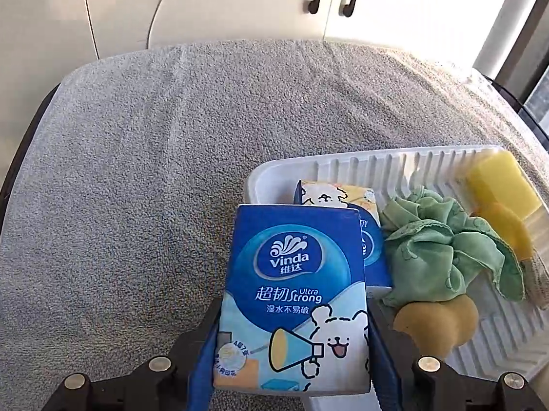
> Tell me if the blue Vinda tissue pack is wider than 100 millimeters.
No
> Measure the crumpled green cloth at (437, 255) to the grey towel at (139, 192), straight line. (in mm) Just the number.
203
> I'm trying to tell which is farther from the camera, the grey towel or the crumpled green cloth.
grey towel
